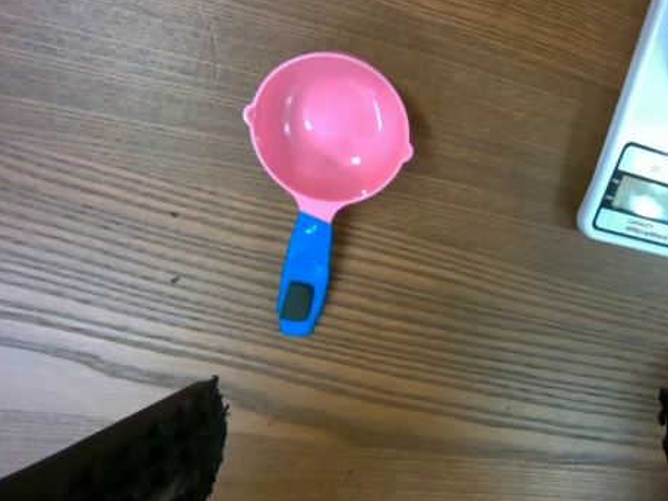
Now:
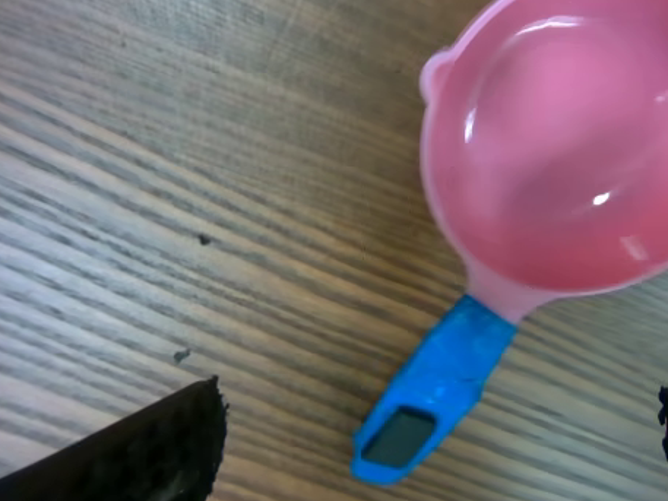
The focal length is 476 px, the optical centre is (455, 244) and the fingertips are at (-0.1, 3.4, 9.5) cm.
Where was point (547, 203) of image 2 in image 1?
[336, 164]
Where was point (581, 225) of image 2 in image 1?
[348, 172]
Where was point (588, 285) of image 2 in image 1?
[356, 197]
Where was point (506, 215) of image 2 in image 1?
[318, 173]
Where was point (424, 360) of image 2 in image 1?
[293, 251]
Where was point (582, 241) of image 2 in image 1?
[350, 179]
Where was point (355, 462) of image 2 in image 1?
[280, 323]
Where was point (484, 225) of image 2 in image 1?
[304, 178]
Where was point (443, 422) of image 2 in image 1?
[317, 288]
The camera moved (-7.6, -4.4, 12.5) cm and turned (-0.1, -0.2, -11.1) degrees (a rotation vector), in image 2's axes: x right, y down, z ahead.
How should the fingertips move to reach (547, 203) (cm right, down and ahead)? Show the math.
Match in image 1: (336, 164)
Lens distortion: small
Without the rotation = (336, 164) rotated by (0.1, 0.2, 11.1) degrees = (355, 142)
Shift in x = 355 - 547 = -192 px
Pixels from centre = 355 - 455 = -100 px
Depth = (focal length * move right - pixels from centre * move ahead) / shift = (476 * (-7.6) - (-100) * 12.5) / (-192) = (-3617.6 - (-1250)) / (-192) = -2367.6 / (-192) = 12.3 cm
Right of the camera = (x - centre x) * depth / focal length = (547 - 455) * 12.3 / 476 = 2.4 cm
Down from the camera = (y - centre y) * depth / focal length = (203 - 244) * 12.3 / 476 = -1.1 cm
From the fingertips = (right, down, depth) - fingertips = (2.4, -1.1, 12.3) - (-0.1, 3.4, 9.5) = (2.5, -4.5, 2.8) cm
Between the fingers? no
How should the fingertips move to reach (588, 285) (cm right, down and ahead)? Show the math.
Match in image 1: (356, 197)
Lens distortion: small
Without the rotation = (356, 197) rotated by (0.1, 0.2, 11.1) degrees = (369, 178)
Shift in x = 369 - 588 = -219 px
Pixels from centre = 369 - 455 = -86 px
Depth = (focal length * move right - pixels from centre * move ahead) / shift = (476 * (-7.6) - (-86) * 12.5) / (-219) = (-3617.6 - (-1075)) / (-219) = -2542.6 / (-219) = 11.6 cm
Right of the camera = (x - centre x) * depth / focal length = (588 - 455) * 11.6 / 476 = 3.2 cm
Down from the camera = (y - centre y) * depth / focal length = (285 - 244) * 11.6 / 476 = 1.0 cm
From the fingertips = (right, down, depth) - fingertips = (3.2, 1.0, 11.6) - (-0.1, 3.4, 9.5) = (3.3, -2.4, 2.1) cm
Between the fingers? no
